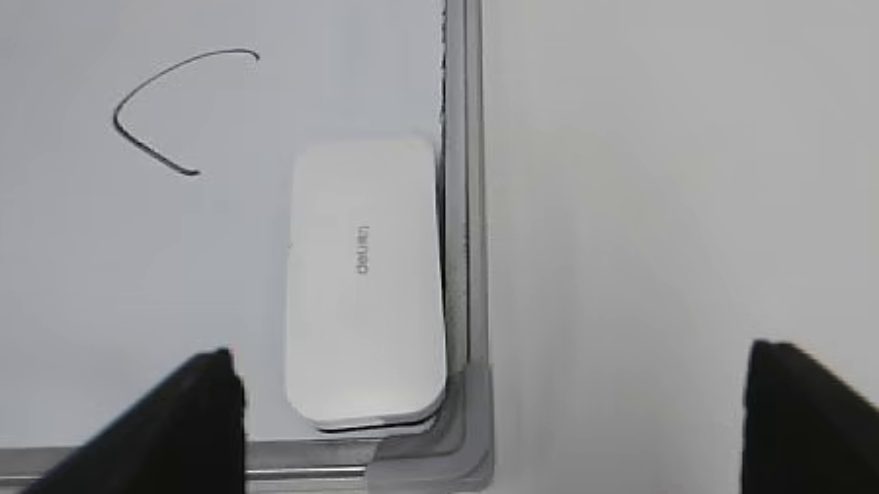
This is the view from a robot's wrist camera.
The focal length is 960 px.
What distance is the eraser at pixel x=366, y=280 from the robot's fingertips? 266 mm
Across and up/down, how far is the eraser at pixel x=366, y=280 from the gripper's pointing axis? left by 45 mm, down by 110 mm
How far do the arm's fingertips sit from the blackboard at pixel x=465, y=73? 344 mm
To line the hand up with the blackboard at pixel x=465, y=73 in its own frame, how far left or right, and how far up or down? left by 5 mm, down by 55 mm
